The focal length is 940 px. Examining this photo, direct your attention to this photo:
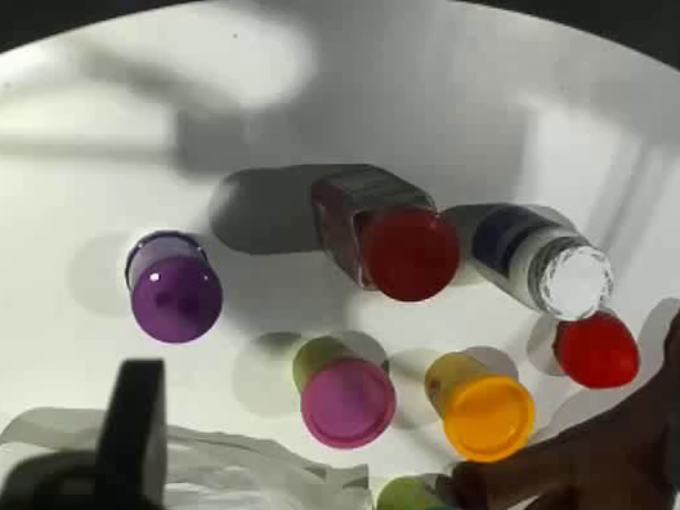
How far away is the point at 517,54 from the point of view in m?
0.526

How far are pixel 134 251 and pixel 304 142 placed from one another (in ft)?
0.357

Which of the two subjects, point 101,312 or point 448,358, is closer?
point 101,312

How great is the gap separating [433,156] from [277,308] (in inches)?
4.76

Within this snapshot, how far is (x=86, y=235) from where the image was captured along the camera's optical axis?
49.3 centimetres

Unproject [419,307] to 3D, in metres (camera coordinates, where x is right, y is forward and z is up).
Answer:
(0.045, 0.553, -0.030)

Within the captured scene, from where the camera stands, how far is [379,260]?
0.426 meters

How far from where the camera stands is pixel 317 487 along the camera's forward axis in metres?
0.561

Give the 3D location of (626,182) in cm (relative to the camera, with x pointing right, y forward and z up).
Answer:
(16.3, 56.5, 4.2)

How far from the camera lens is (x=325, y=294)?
1.760 feet

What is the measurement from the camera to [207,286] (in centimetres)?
44.0

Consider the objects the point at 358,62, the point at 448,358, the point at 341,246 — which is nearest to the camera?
the point at 341,246

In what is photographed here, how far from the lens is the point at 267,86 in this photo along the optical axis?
496 millimetres

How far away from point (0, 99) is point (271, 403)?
8.92 inches

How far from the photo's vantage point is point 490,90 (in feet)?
1.732

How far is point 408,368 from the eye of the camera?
1.848 ft

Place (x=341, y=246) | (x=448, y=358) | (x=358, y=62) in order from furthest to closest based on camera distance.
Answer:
(x=448, y=358) > (x=358, y=62) > (x=341, y=246)

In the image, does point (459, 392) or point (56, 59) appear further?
point (459, 392)

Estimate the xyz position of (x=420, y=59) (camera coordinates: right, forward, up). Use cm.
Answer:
(4.2, 51.3, 10.4)

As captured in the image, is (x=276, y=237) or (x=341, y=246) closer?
(x=341, y=246)

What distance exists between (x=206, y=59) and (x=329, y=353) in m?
0.171

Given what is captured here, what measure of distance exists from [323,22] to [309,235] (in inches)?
4.51

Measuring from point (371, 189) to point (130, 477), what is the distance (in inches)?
13.78
